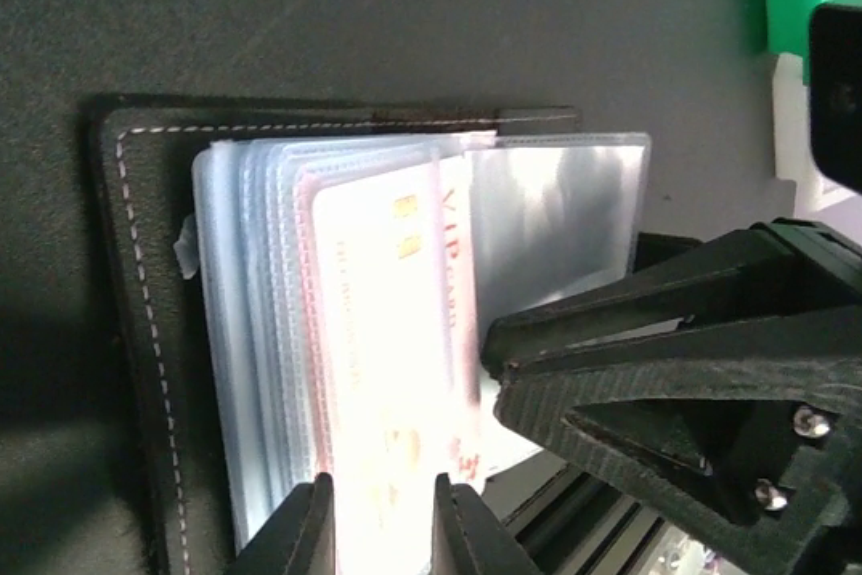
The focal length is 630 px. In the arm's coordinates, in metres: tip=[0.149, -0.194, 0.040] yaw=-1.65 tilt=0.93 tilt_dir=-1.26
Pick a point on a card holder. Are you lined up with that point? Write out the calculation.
Card holder: at (145, 138)
Going straight down, the gripper lands at: (288, 476)
Offset right in the picture ~ -0.019 m
Offset up in the picture ~ 0.057 m
Picture right, in the arm's axes = (cos(yaw), sin(yaw)) = (cos(-1.65), sin(-1.65)) = (-0.079, -0.997)
Picture up, in the arm's axes = (-sin(yaw), cos(yaw)) = (0.997, -0.079)
Move = offset right * picture right + offset up * picture up = -0.019 * (-0.079, -0.997) + 0.057 * (0.997, -0.079) = (0.058, 0.014) m
New position = tip + move = (0.149, -0.194) + (0.058, 0.014) = (0.207, -0.180) m
Length of the move = sqrt(0.058**2 + 0.014**2) = 0.060 m
Lined up (within 0.02 m)? 0.060 >= 0.02, so no
